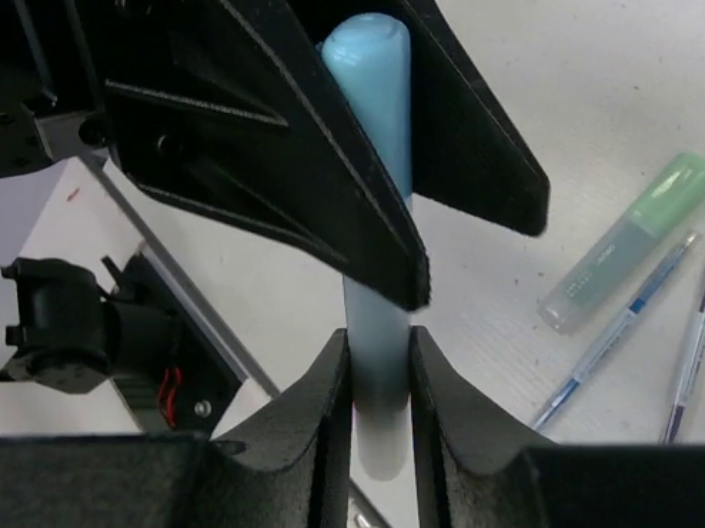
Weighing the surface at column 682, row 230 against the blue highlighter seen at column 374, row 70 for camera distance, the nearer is the blue highlighter seen at column 374, row 70.
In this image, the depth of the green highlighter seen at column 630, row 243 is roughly twenty-nine centimetres.
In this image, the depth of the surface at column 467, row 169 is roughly eleven centimetres.
